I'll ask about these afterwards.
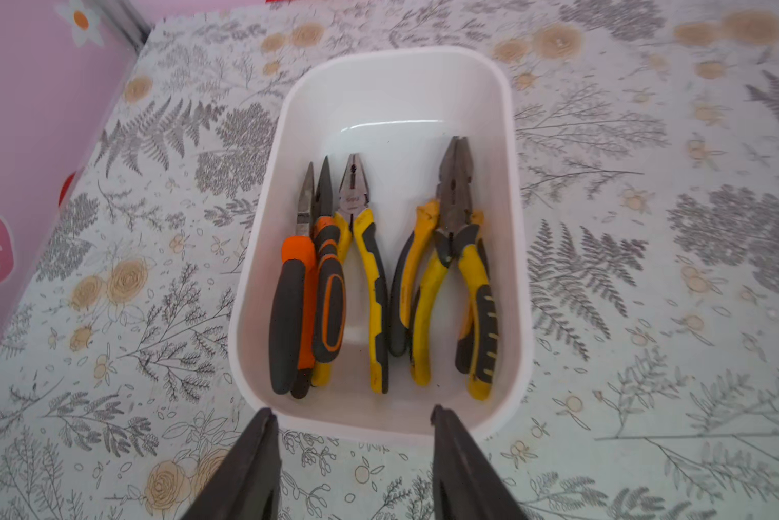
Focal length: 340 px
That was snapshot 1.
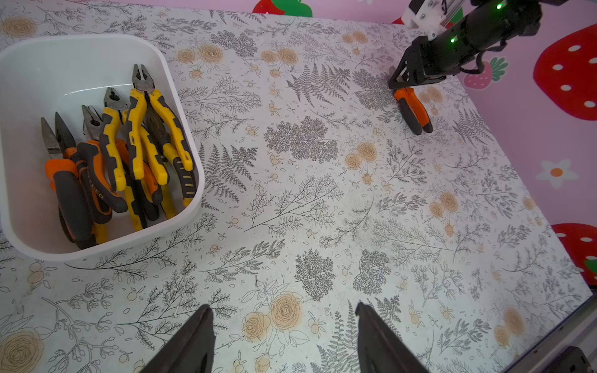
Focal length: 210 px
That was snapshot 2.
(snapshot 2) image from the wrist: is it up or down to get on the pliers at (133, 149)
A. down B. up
B. up
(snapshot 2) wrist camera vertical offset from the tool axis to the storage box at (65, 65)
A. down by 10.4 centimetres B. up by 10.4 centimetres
B. up by 10.4 centimetres
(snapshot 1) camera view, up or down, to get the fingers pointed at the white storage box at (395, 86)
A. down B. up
B. up
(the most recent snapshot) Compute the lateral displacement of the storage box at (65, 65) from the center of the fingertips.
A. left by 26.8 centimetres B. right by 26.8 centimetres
A. left by 26.8 centimetres
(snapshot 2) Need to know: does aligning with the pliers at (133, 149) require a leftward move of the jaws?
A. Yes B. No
A. Yes
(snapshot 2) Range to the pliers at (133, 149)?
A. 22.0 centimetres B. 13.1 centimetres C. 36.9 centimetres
A. 22.0 centimetres
